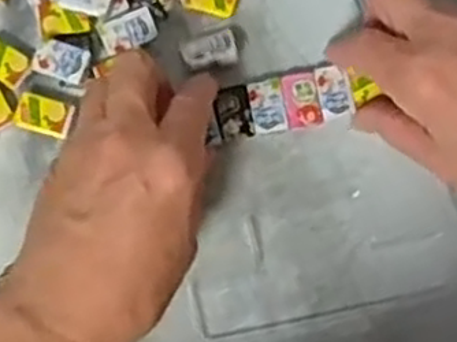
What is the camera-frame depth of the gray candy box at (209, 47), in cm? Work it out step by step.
Edges: (180, 58), (238, 43)
Actual span parallel to the image plane ≈ 2.9 cm
Span in pixels = √((238 - 180)² + (58 - 43)²) = 60 px
Focal length ≈ 900 px
Distance = focal length × actual span / span in pixels = 900 × 2.9 / 60 = 43.5 cm
